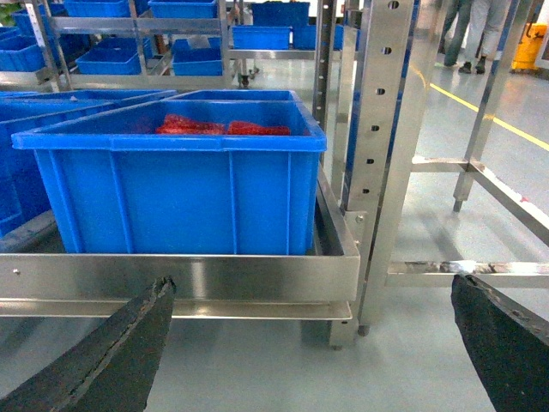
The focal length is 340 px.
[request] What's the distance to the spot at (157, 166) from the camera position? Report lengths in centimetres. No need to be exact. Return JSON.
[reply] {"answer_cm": 39}
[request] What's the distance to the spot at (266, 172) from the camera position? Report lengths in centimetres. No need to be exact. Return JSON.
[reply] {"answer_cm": 40}
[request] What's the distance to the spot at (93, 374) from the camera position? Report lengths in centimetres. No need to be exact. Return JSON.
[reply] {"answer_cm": 6}
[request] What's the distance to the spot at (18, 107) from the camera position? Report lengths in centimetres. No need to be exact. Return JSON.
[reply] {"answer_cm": 82}
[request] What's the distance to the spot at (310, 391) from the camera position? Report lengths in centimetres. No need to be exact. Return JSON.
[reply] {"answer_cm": 66}
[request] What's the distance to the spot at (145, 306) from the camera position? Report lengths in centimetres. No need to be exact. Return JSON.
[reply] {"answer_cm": 8}
